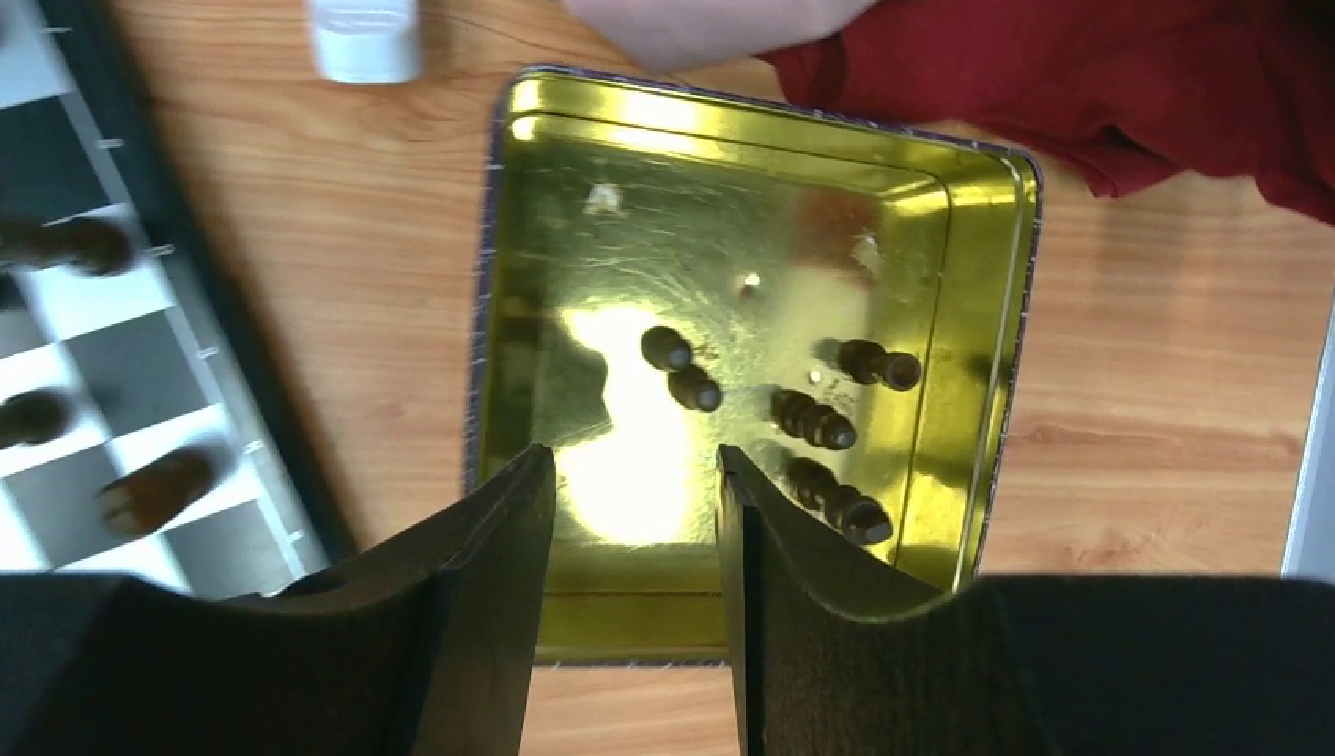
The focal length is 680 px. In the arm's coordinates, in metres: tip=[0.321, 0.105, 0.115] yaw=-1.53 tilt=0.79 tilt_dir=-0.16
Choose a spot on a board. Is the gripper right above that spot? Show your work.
Board: at (136, 339)
Where the gripper would land: (591, 402)
Gap right in the image ≈ -0.136 m
Gap up in the image ≈ 0.025 m
Image right, in the arm's axes = (cos(yaw), sin(yaw)) = (cos(-1.53), sin(-1.53)) = (0.041, -0.999)
Image up, in the arm's axes = (-sin(yaw), cos(yaw)) = (0.999, 0.041)
Move = gap right × image right + gap up × image up = -0.136 × (0.041, -0.999) + 0.025 × (0.999, 0.041) = (0.019, 0.137) m
New position = tip + move = (0.321, 0.105) + (0.019, 0.137) = (0.340, 0.242) m
Length of the move = √(0.019² + 0.137²) = 0.138 m
Lined up (within 0.02 m)? 0.138 ≥ 0.02, so no
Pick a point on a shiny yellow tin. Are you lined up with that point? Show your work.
Shiny yellow tin: at (781, 229)
Where the gripper would land: (591, 402)
Gap right in the image ≈ 0.070 m
Gap up in the image ≈ 0.063 m
Image right, in the arm's axes = (cos(yaw), sin(yaw)) = (cos(-1.53), sin(-1.53)) = (0.041, -0.999)
Image up, in the arm's axes = (-sin(yaw), cos(yaw)) = (0.999, 0.041)
Move = gap right × image right + gap up × image up = 0.070 × (0.041, -0.999) + 0.063 × (0.999, 0.041) = (0.066, -0.067) m
New position = tip + move = (0.321, 0.105) + (0.066, -0.067) = (0.387, 0.038) m
Length of the move = √(0.066² + (-0.067)²) = 0.094 m
Lined up (within 0.02 m)? 0.094 ≥ 0.02, so no
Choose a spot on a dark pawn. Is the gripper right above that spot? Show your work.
Dark pawn: at (874, 366)
Where the gripper would land: (591, 402)
Gap right in the image ≈ 0.098 m
Gap up in the image ≈ 0.014 m
Image right, in the arm's axes = (cos(yaw), sin(yaw)) = (cos(-1.53), sin(-1.53)) = (0.041, -0.999)
Image up, in the arm's axes = (-sin(yaw), cos(yaw)) = (0.999, 0.041)
Move = gap right × image right + gap up × image up = 0.098 × (0.041, -0.999) + 0.014 × (0.999, 0.041) = (0.018, -0.097) m
New position = tip + move = (0.321, 0.105) + (0.018, -0.097) = (0.339, 0.008) m
Length of the move = √(0.018² + (-0.097)²) = 0.099 m
Lined up (within 0.02 m)? 0.099 ≥ 0.02, so no
